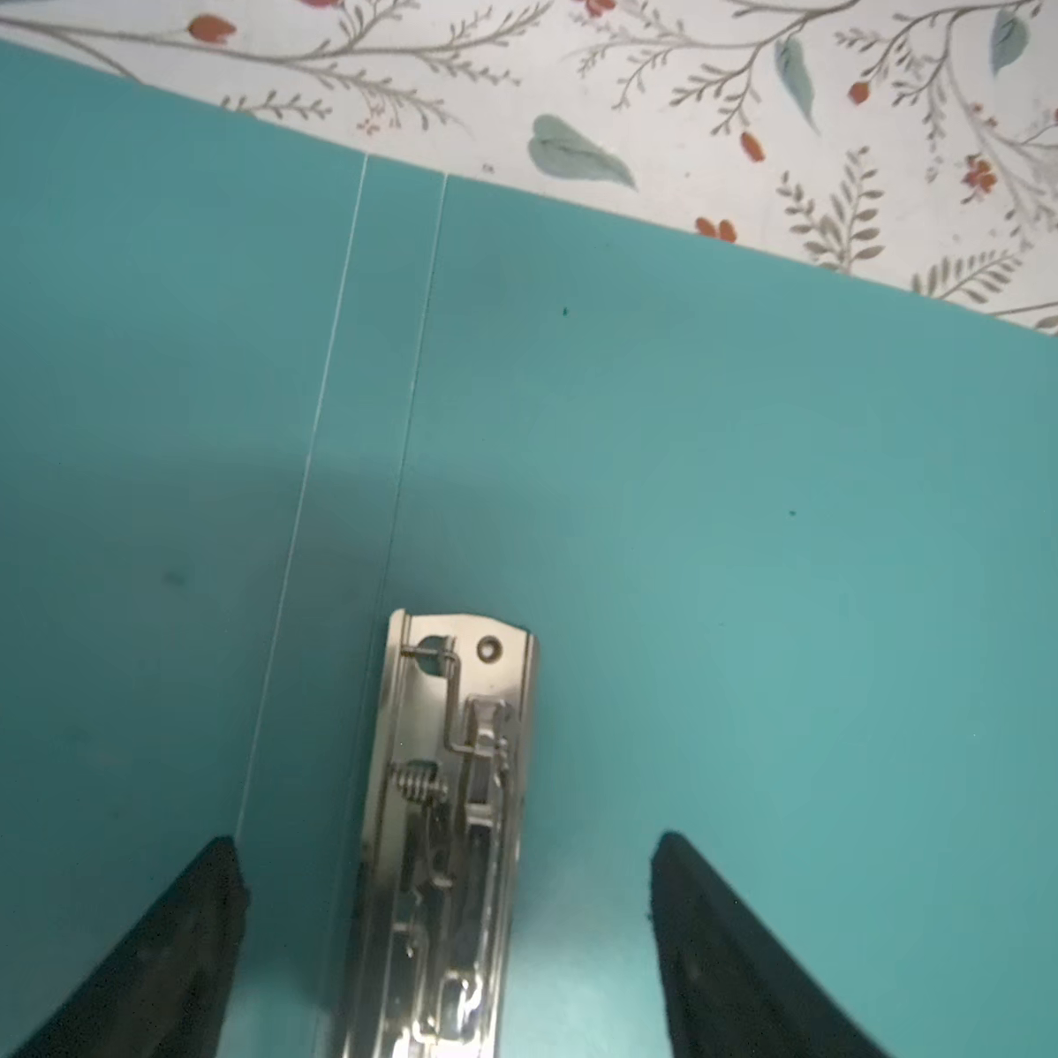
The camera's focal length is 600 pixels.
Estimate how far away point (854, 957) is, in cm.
13.5
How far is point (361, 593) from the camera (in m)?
0.130
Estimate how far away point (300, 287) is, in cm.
14.1
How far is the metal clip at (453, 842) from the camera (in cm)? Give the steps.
Actual span ≈ 3.3 cm
Edge pixels: (362, 832), (517, 850)
Span in pixels = √((517 - 362)² + (850 - 832)²) = 156 px
Distance = focal length × actual span / span in pixels = 600 × 3.3 / 156 = 12.7 cm
